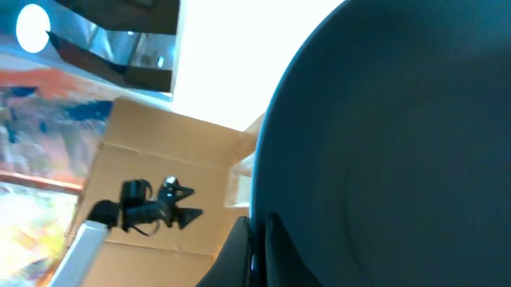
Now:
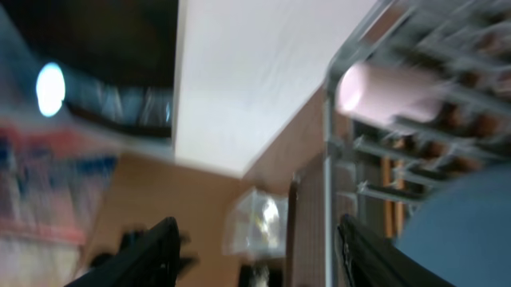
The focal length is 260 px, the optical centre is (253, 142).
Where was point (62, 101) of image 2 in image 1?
[46, 33]
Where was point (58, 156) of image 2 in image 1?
[47, 97]
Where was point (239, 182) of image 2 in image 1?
[240, 133]
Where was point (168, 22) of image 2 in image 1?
out of view
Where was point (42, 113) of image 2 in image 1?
[24, 49]
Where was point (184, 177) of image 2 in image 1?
[183, 126]
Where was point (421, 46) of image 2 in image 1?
out of view
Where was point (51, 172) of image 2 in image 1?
[40, 114]
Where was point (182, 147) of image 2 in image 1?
[182, 93]
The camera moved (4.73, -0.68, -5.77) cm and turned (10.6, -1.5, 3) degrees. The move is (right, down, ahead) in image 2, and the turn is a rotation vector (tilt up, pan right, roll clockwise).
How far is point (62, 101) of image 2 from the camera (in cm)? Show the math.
In image 1: (46, 33)
Lens distortion: small
With the camera's turn undone = (46, 33) rotated by (-10.6, 1.5, -3) degrees = (64, 97)
Parallax in y = 97 - 101 = -4 px, too small to triangulate
Estimated depth ~ 106.5 cm
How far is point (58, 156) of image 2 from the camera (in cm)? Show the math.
In image 1: (47, 97)
Lens distortion: small
With the camera's turn undone = (47, 97) rotated by (-10.6, 1.5, -3) degrees = (59, 156)
Parallax in x = 59 - 58 = 1 px, too small to triangulate
Estimated depth ~ 117.7 cm
